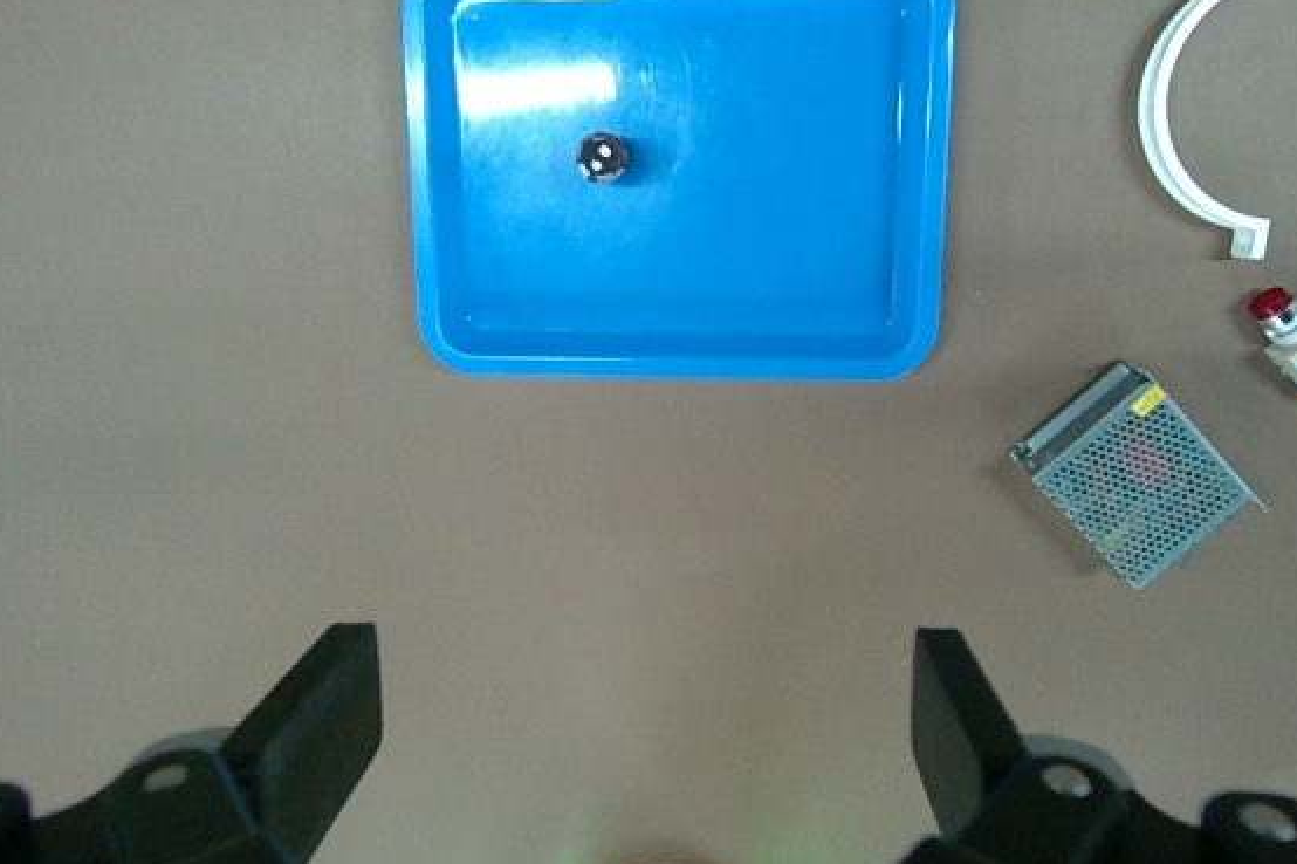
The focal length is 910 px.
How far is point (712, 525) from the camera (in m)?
0.636
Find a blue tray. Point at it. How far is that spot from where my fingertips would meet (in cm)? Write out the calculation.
Where the fingertips would meet: pixel (645, 678), depth: about 16.4 cm
Blue tray: pixel (771, 80), depth: about 57.7 cm
Ahead = object depth - fingertip depth = 57.7 - 16.4 = 41.3 cm
Right of the fingertips: about 5.4 cm
Down from the fingertips: about -22.4 cm
Straight-line distance = sqrt(ahead^2 + right^2 + down^2) = sqrt(41.3^2 + 5.4^2 + (-22.4)^2) = 47.3 cm
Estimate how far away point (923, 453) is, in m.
0.621
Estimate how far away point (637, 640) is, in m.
0.655
